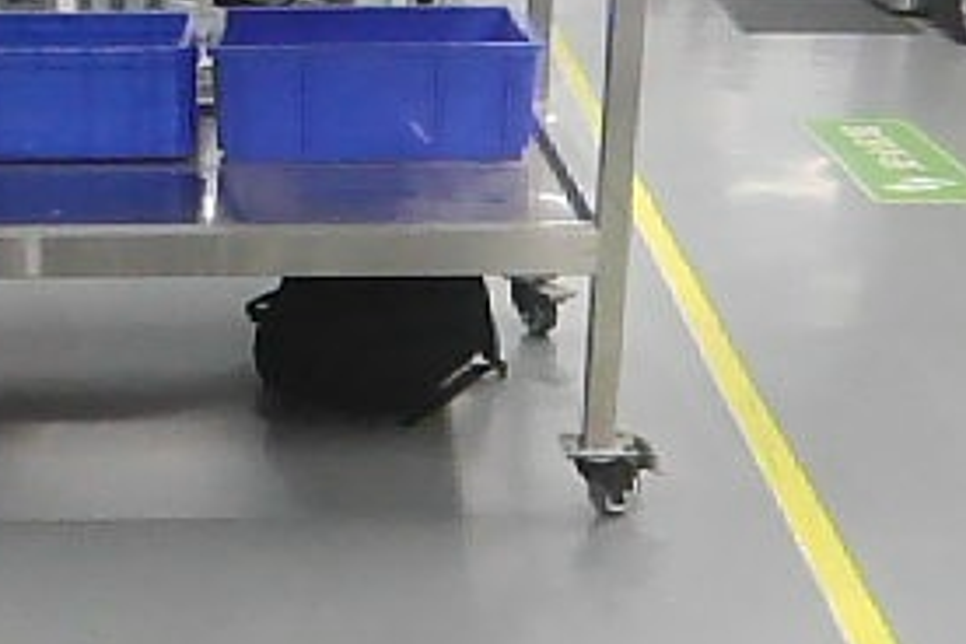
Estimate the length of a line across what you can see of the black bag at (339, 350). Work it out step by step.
Physical span ≈ 36.5 cm
Edge pixels: (253, 350), (498, 350)
Span in pixels = 498 - 253 = 245 px
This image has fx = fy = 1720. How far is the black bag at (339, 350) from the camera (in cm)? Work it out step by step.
Depth = focal length * physical span / span in pixels = 1720 * 36.5 / 245 = 256.2 cm
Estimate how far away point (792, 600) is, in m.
2.020
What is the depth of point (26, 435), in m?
2.484
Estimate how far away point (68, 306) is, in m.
3.013
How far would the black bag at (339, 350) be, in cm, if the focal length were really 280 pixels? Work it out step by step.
Depth = focal length * physical span / span in pixels = 280 * 36.5 / 245 = 41.7 cm
